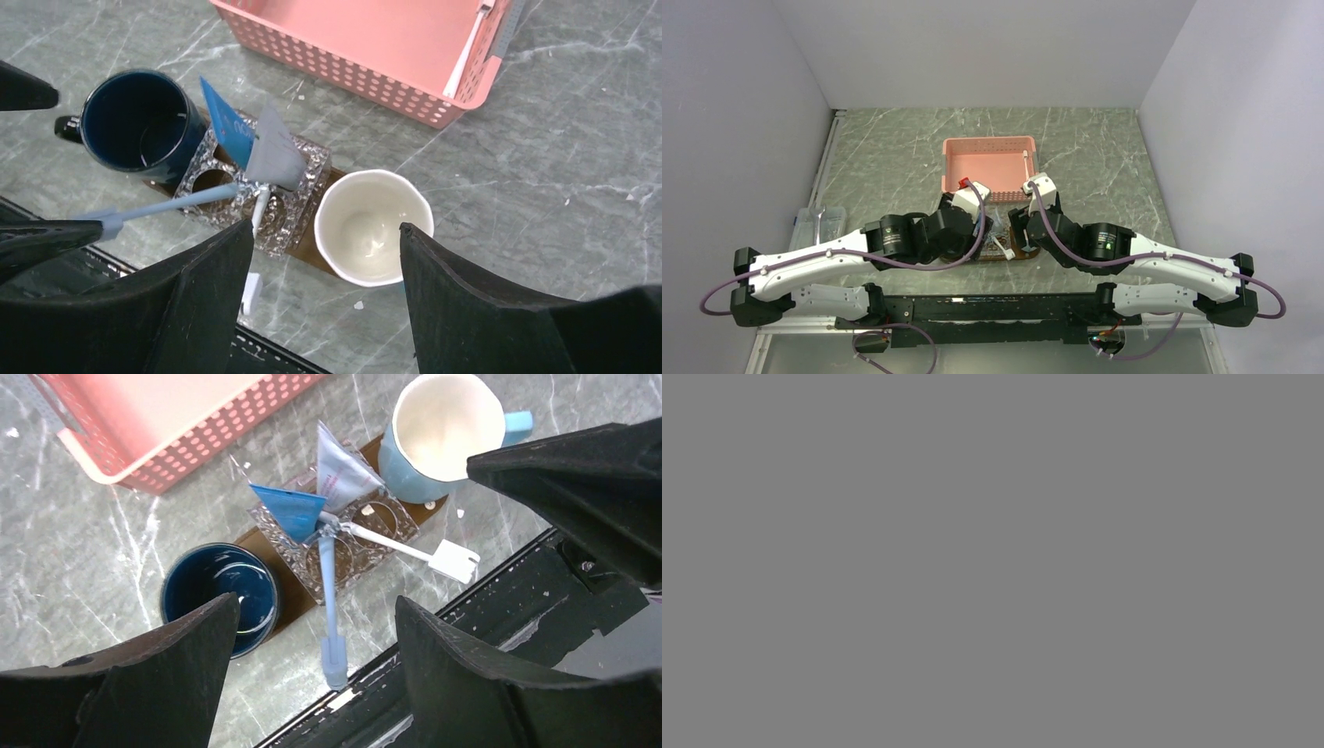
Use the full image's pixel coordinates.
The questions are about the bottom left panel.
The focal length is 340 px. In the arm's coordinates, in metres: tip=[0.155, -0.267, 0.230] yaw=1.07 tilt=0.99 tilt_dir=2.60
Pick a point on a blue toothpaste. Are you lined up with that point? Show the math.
Blue toothpaste: at (291, 510)
Going straight down, the gripper lands at: (312, 600)
Offset right in the picture ≈ -0.015 m
Offset up in the picture ≈ 0.059 m
Picture right, in the arm's axes = (cos(yaw), sin(yaw)) = (cos(1.07), sin(1.07)) = (0.480, 0.877)
Picture up, in the arm's axes = (-sin(yaw), cos(yaw)) = (-0.877, 0.480)
Move = offset right * picture right + offset up * picture up = -0.015 * (0.480, 0.877) + 0.059 * (-0.877, 0.480) = (-0.059, 0.015) m
New position = tip + move = (0.155, -0.267) + (-0.059, 0.015) = (0.096, -0.252) m
Length of the move = sqrt((-0.059)^2 + 0.015^2) = 0.061 m
Lined up (within 0.02 m)? 0.061 >= 0.02, so no
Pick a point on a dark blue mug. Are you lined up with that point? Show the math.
Dark blue mug: at (204, 573)
Going straight down, the gripper lands at: (312, 600)
Offset right in the picture ≈ -0.096 m
Offset up in the picture ≈ 0.023 m
Picture right, in the arm's axes = (cos(yaw), sin(yaw)) = (cos(1.07), sin(1.07)) = (0.480, 0.877)
Picture up, in the arm's axes = (-sin(yaw), cos(yaw)) = (-0.877, 0.480)
Move = offset right * picture right + offset up * picture up = -0.096 * (0.480, 0.877) + 0.023 * (-0.877, 0.480) = (-0.066, -0.073) m
New position = tip + move = (0.155, -0.267) + (-0.066, -0.073) = (0.089, -0.340) m
Length of the move = sqrt((-0.066)^2 + (-0.073)^2) = 0.098 m
Lined up (within 0.02 m)? 0.098 >= 0.02, so no
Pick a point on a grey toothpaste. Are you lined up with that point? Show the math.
Grey toothpaste: at (339, 471)
Going straight down, the gripper lands at: (312, 600)
Offset right in the picture ≈ 0.014 m
Offset up in the picture ≈ 0.080 m
Picture right, in the arm's axes = (cos(yaw), sin(yaw)) = (cos(1.07), sin(1.07)) = (0.480, 0.877)
Picture up, in the arm's axes = (-sin(yaw), cos(yaw)) = (-0.877, 0.480)
Move = offset right * picture right + offset up * picture up = 0.014 * (0.480, 0.877) + 0.080 * (-0.877, 0.480) = (-0.063, 0.051) m
New position = tip + move = (0.155, -0.267) + (-0.063, 0.051) = (0.092, -0.216) m
Length of the move = sqrt((-0.063)^2 + 0.051^2) = 0.081 m
Lined up (within 0.02 m)? 0.081 >= 0.02, so no
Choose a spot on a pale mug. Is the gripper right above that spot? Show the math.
Pale mug: at (446, 432)
Going straight down, the gripper lands at: (312, 600)
Offset right in the picture ≈ 0.096 m
Offset up in the picture ≈ 0.126 m
Picture right, in the arm's axes = (cos(yaw), sin(yaw)) = (cos(1.07), sin(1.07)) = (0.480, 0.877)
Picture up, in the arm's axes = (-sin(yaw), cos(yaw)) = (-0.877, 0.480)
Move = offset right * picture right + offset up * picture up = 0.096 * (0.480, 0.877) + 0.126 * (-0.877, 0.480) = (-0.064, 0.145) m
New position = tip + move = (0.155, -0.267) + (-0.064, 0.145) = (0.091, -0.122) m
Length of the move = sqrt((-0.064)^2 + 0.145^2) = 0.158 m
Lined up (within 0.02 m)? 0.158 >= 0.02, so no
